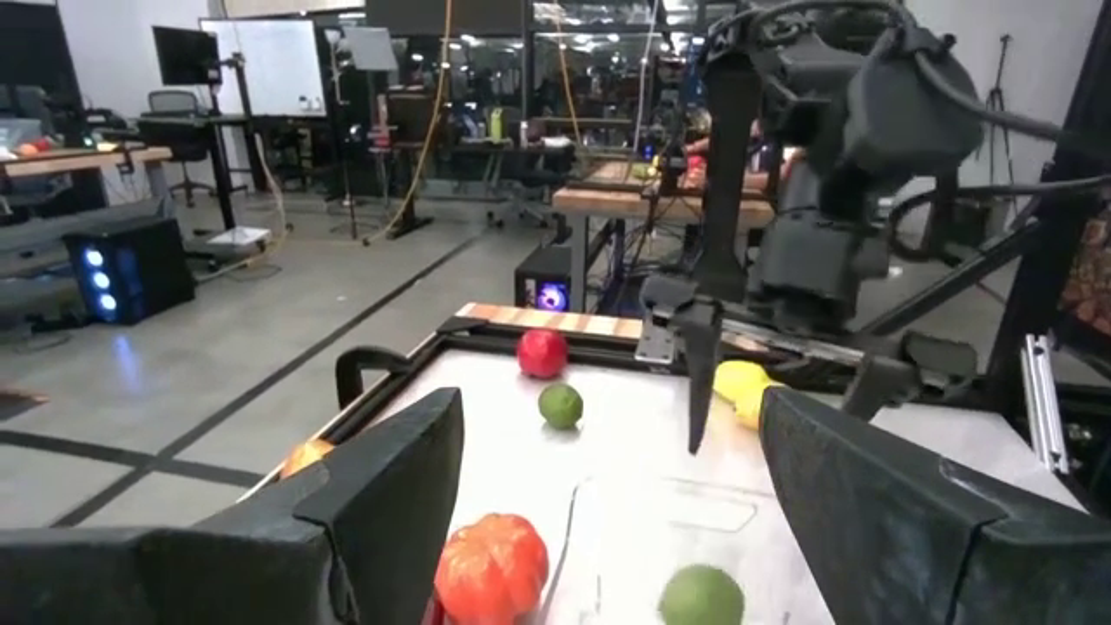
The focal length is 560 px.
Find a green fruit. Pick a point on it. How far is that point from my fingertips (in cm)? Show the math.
Where the fingertips would meet: at (613, 416), depth: about 11.0 cm
Green fruit: at (698, 596), depth: about 37.0 cm
Ahead = object depth - fingertip depth = 37.0 - 11.0 = 26.0 cm
Right of the fingertips: about 8.1 cm
Down from the fingertips: about 16.5 cm
Distance = sqrt(ahead^2 + right^2 + down^2) = sqrt(26.0^2 + 8.1^2 + 16.5^2) = 31.8 cm
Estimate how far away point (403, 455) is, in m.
0.076
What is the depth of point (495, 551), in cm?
38.9
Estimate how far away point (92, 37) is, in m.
3.883
